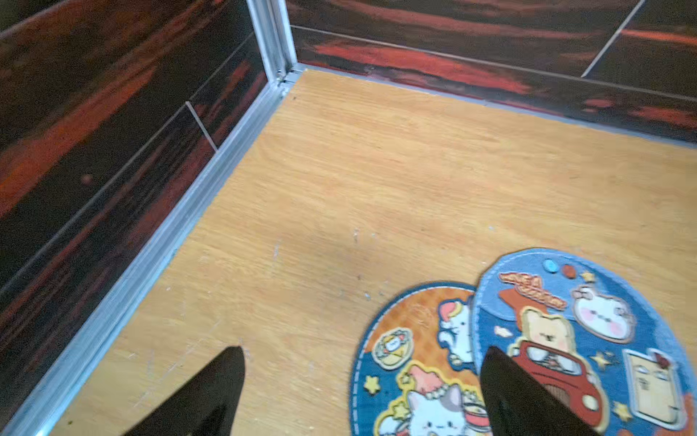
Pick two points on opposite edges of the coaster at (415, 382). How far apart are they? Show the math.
True span ≈ 10.1 cm
Edge pixels: (354, 366), (473, 357)
Apparent span = √((473 - 354)² + (366 - 357)²) = 119 px
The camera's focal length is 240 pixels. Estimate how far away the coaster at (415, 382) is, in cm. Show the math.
Depth = focal length · true span / apparent span = 240 · 10.1 / 119 = 20.4 cm
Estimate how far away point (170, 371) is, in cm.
20.6
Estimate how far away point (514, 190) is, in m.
0.295
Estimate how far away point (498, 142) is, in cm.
33.8
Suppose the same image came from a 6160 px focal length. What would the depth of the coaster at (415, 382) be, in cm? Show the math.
Depth = focal length · true span / apparent span = 6160 · 10.1 / 119 = 522.8 cm
